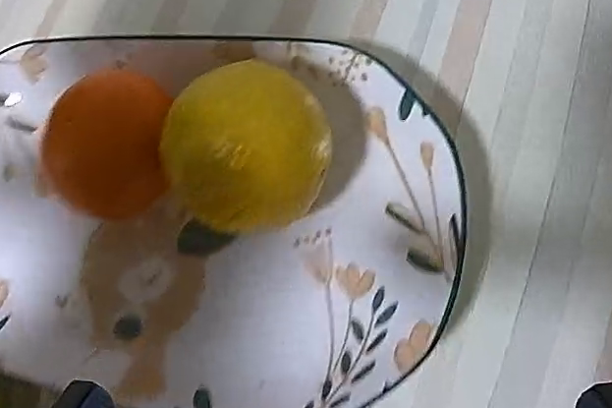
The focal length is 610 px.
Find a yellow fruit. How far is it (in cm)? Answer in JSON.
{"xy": [245, 141], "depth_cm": 19.8}
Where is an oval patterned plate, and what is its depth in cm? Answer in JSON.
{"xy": [266, 335], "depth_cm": 23.9}
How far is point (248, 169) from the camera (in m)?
0.199
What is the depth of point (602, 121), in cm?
24.4
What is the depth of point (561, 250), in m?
0.236
